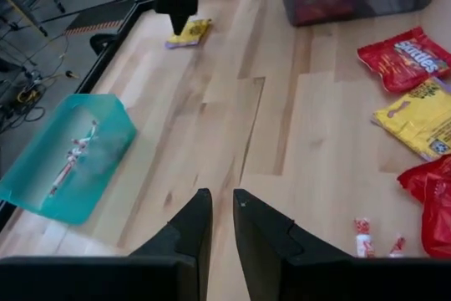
does the gripper need to shift right to line up with the yellow candy packet at (423, 117)
Return a boolean. -> True
If we only count the gripper's forward direction, how far is the red packet at (407, 58) from the fingertips? -> 218 millimeters.
Figure out whether the red packet at (407, 58) lies left or right of the hand. -> Right.
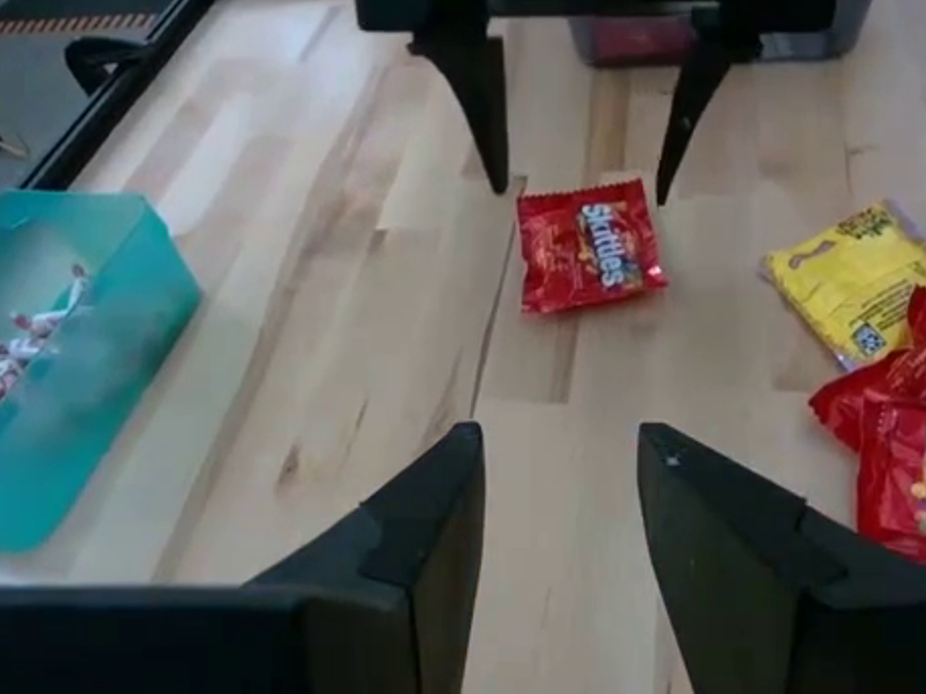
does the gripper need to shift right to line up with the yellow candy packet at (850, 272)
Return a boolean. -> True
If we only count the gripper's forward direction, how far is the red packet at (589, 247) from the fingertips? -> 231 millimeters.
Figure out whether the red packet at (589, 247) lies left or right of the hand. -> Right.
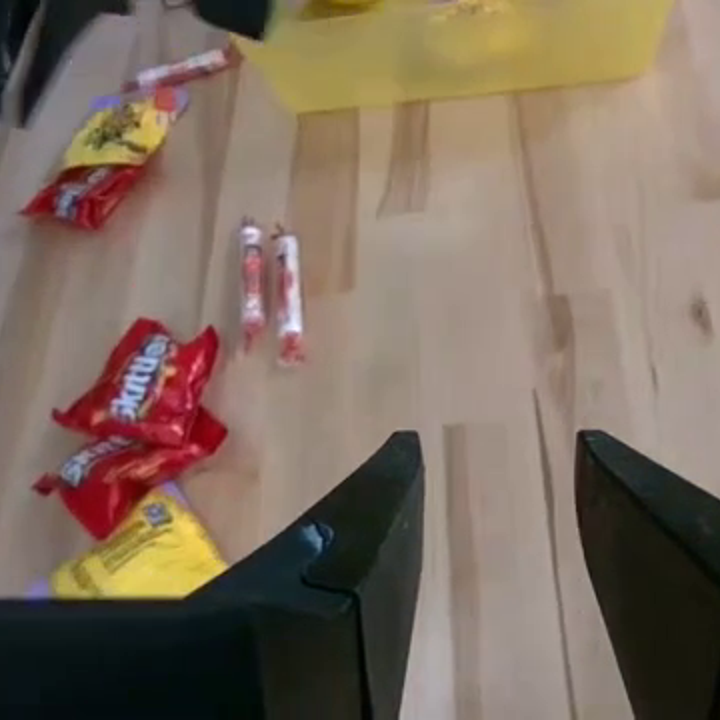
does the gripper need to shift right to line up with the red candy packet at (139, 407)
Return a boolean. -> False
If we only count the gripper's forward direction, how far is the red candy packet at (139, 407) from the fingertips? -> 187 millimeters.
Figure out whether the yellow packet at (157, 561) lies left or right of the hand. -> Left.
